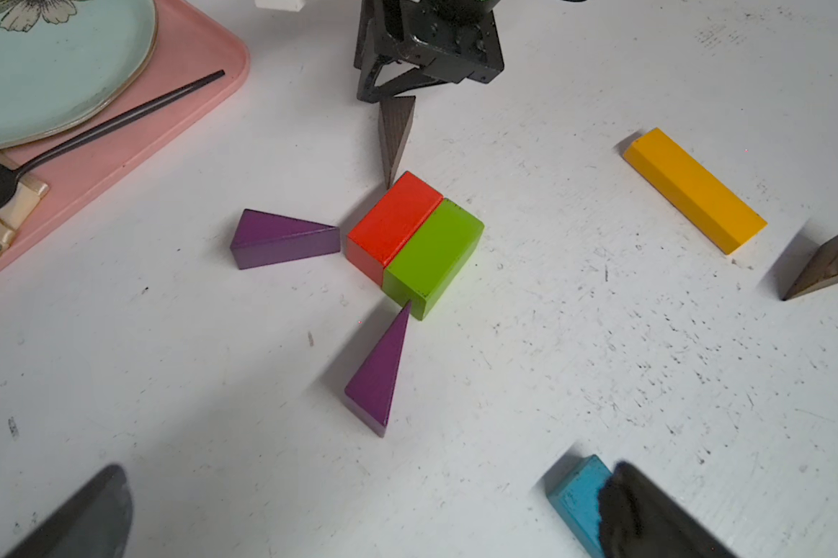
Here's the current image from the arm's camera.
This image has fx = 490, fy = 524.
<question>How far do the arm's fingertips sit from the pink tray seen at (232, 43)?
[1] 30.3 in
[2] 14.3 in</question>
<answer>[2] 14.3 in</answer>
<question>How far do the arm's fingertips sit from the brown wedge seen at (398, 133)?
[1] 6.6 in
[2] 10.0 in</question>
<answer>[2] 10.0 in</answer>
